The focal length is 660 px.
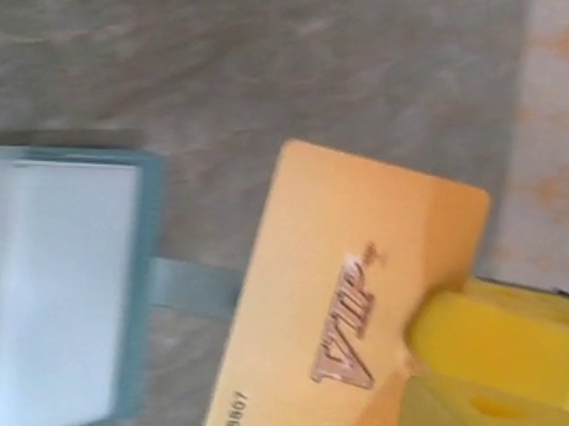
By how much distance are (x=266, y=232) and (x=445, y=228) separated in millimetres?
44

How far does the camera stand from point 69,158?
0.702 feet

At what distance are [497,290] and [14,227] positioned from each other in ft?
0.457

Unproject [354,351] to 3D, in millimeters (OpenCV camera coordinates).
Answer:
(15, 31, 155)

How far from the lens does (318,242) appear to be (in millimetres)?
147

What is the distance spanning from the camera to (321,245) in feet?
0.483

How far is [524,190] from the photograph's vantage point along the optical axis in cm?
67.9

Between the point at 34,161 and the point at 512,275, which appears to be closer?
the point at 34,161

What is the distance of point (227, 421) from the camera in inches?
5.76

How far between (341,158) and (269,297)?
0.110 feet

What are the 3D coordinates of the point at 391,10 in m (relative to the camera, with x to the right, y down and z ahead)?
(0.063, -0.120, 0.397)

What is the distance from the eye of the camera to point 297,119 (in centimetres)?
33.7

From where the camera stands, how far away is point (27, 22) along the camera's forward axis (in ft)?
0.646

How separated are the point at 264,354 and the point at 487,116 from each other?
468 millimetres

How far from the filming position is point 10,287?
0.202 m

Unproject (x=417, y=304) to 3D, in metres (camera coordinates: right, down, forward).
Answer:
(0.030, 0.021, 0.160)

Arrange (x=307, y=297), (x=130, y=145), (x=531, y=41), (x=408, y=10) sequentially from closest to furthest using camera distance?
(x=307, y=297) → (x=130, y=145) → (x=408, y=10) → (x=531, y=41)

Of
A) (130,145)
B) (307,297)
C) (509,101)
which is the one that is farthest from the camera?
(509,101)

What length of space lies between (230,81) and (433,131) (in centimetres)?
23.2

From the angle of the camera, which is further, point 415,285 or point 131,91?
point 131,91

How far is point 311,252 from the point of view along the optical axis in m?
0.147
